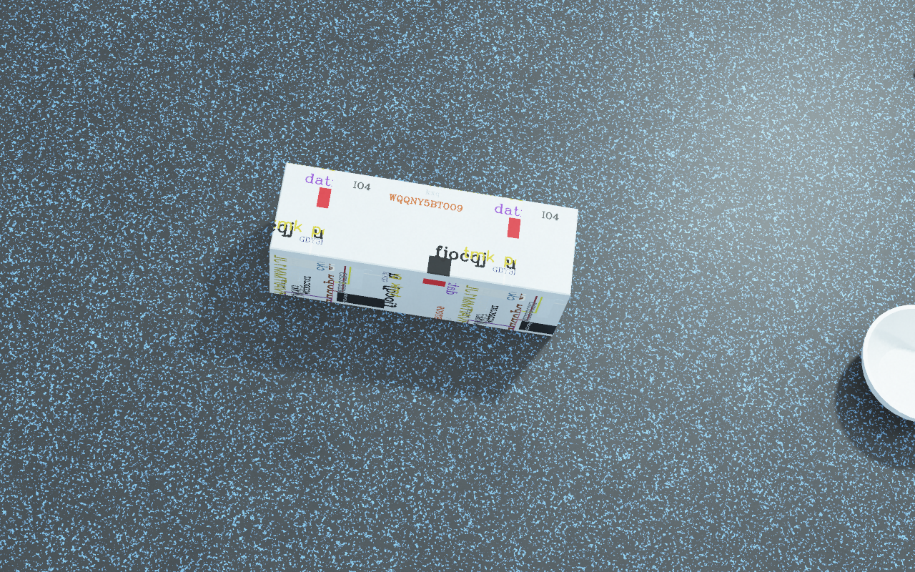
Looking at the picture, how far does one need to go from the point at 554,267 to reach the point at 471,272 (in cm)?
5.6

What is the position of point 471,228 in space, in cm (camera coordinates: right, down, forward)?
(0.9, -3.8, 97.8)

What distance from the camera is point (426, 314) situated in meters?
1.020

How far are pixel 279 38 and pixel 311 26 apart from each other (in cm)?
2.7

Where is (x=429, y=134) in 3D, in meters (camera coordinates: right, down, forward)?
(-0.020, -0.113, 1.088)

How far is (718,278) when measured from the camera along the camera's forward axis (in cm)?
106.5

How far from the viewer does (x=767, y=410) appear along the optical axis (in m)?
1.025

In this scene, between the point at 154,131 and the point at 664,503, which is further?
the point at 154,131

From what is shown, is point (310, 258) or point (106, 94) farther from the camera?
point (106, 94)

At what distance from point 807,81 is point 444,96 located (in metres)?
0.288

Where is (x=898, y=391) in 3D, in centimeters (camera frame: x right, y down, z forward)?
(31.3, 7.5, 103.9)

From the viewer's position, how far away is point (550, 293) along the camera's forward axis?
967mm

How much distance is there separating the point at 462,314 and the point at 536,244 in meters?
0.076

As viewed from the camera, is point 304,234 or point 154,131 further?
point 154,131

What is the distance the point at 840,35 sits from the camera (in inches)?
46.09

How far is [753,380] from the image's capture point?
1034 mm

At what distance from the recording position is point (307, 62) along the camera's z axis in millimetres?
1102

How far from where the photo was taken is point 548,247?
97.9 cm

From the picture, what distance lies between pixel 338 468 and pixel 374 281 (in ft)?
0.416

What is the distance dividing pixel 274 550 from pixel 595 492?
0.217m

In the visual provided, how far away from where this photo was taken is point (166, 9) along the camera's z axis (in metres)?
1.107
